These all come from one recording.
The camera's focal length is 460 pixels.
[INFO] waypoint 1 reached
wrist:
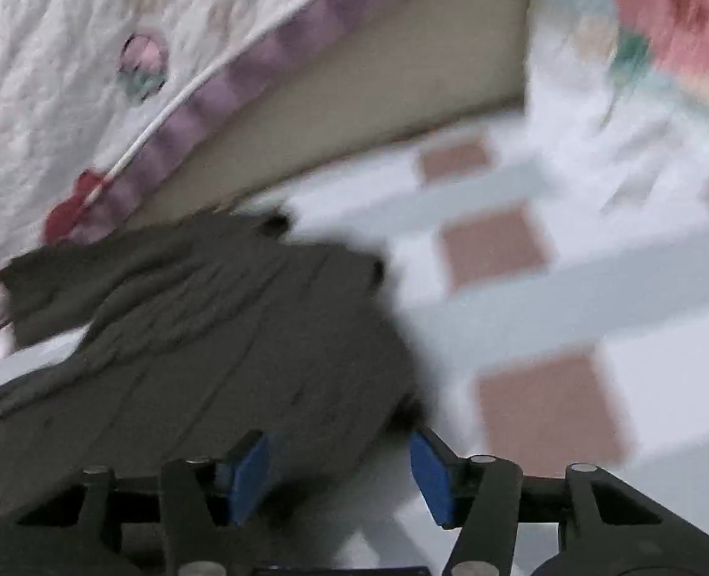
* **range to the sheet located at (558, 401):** 19.9 cm
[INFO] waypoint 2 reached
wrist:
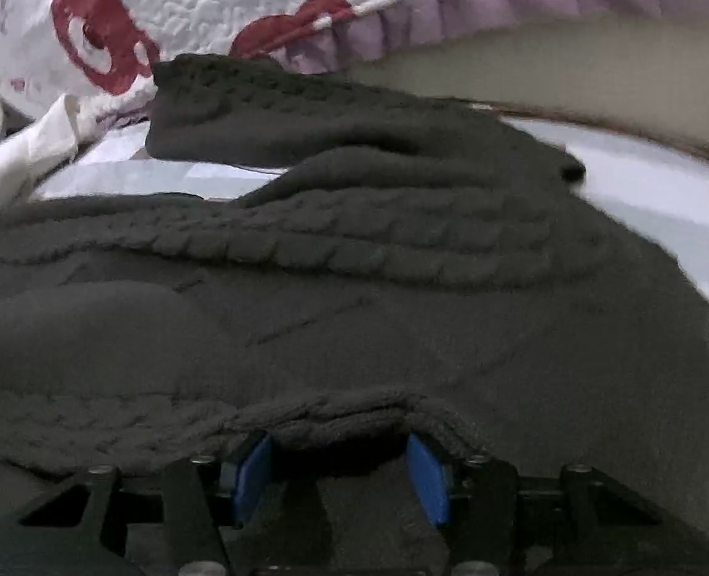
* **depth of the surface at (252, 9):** 41.9 cm
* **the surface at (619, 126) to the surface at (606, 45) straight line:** 7.3 cm
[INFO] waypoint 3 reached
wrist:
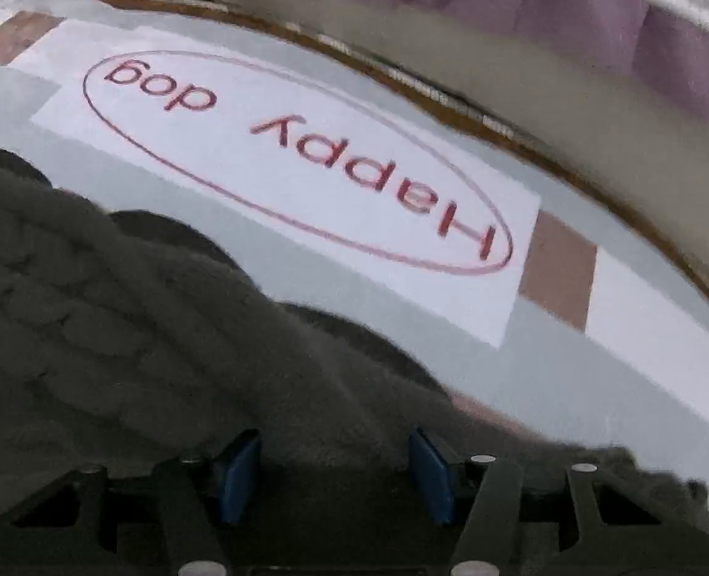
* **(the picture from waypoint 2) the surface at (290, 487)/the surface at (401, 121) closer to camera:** the surface at (290, 487)
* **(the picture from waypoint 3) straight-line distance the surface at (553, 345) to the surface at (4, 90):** 37.4 cm
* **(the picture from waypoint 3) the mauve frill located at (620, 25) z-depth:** 17.7 cm
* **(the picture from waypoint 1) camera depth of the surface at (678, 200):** 27.0 cm
